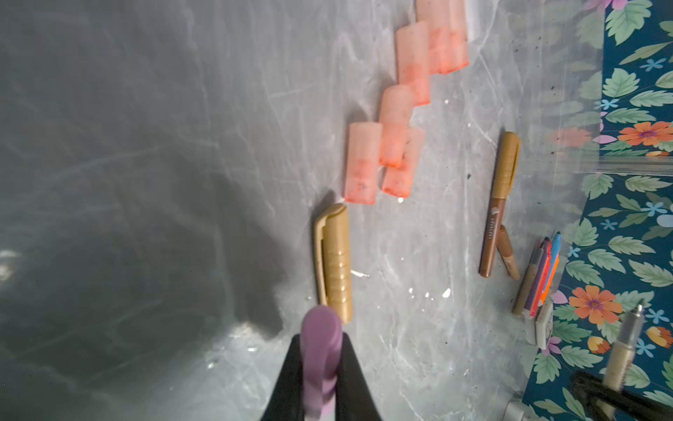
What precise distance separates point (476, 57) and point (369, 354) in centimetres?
21.5

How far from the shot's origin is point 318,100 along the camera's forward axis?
0.10 meters

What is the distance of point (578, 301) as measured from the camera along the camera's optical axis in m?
0.62

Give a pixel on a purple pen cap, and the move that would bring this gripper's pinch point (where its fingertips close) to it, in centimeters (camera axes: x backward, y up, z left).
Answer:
(323, 349), offset (2.4, 1.3, -0.1)

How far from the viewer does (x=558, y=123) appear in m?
0.34

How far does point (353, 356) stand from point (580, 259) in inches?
35.68

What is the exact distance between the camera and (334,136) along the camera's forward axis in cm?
11.1

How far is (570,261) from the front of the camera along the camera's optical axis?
0.66 m

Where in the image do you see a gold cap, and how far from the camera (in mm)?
(335, 262), 112 mm

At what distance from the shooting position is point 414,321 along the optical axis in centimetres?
18.9

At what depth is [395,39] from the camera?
12.3 cm

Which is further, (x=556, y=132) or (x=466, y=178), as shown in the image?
(x=556, y=132)

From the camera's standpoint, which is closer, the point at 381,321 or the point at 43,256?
the point at 43,256

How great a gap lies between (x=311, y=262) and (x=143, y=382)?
7.4 cm

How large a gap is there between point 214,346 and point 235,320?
0.038 ft

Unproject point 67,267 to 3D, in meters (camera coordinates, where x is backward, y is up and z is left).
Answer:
(-0.066, -0.014, 0.072)

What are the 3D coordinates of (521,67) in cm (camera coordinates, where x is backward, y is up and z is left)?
(-22.8, 13.2, -19.3)

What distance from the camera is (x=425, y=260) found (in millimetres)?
182
